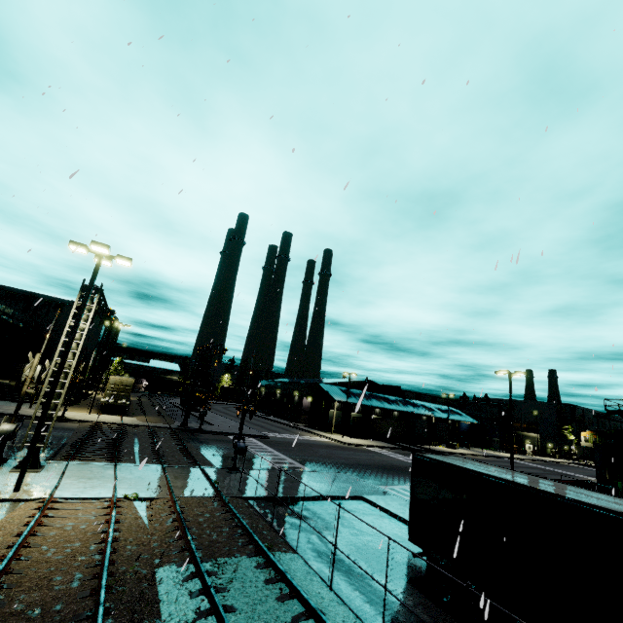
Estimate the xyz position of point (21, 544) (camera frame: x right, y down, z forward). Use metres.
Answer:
(-7.70, 6.20, 8.28)

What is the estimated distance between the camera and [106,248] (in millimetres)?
13289

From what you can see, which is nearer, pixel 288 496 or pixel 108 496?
pixel 108 496

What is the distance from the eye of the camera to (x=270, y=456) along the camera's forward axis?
2678cm

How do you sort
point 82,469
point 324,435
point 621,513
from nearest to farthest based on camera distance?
1. point 621,513
2. point 82,469
3. point 324,435

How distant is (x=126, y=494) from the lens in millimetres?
12953

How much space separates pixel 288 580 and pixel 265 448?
2298 cm

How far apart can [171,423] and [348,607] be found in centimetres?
3174

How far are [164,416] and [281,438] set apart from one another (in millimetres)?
15697

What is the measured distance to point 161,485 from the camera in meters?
14.6

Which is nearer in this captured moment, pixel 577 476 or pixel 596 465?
pixel 596 465

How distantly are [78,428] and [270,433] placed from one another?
22.1 metres

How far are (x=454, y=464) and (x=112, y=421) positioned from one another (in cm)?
3158

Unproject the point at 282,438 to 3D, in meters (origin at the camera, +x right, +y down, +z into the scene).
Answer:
(-3.58, 15.84, 38.84)

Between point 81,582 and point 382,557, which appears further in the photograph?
point 382,557

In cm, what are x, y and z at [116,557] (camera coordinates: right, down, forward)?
(-528, 665, 842)

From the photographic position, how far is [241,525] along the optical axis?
11461 mm

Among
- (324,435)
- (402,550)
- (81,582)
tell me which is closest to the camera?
(81,582)

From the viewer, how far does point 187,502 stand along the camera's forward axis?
13094 millimetres

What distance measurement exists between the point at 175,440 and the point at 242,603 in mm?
22068

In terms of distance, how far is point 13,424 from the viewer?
1460 cm

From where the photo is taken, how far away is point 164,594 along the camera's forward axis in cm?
746

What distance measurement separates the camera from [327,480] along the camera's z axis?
20375mm
